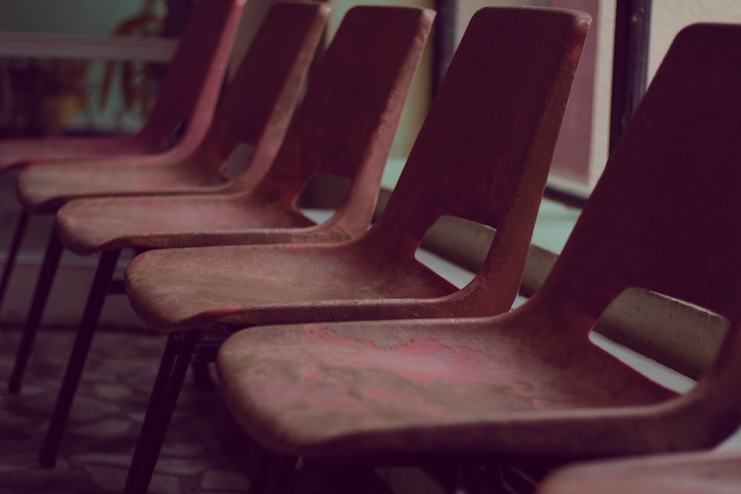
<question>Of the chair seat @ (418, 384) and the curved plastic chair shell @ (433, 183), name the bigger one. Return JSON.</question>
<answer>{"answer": "curved plastic chair shell"}</answer>
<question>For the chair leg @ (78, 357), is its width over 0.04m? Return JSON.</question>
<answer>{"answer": false}</answer>
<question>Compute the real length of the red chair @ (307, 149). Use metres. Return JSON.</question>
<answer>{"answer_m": 0.81}</answer>
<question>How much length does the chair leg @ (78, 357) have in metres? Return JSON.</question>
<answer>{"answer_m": 0.33}</answer>
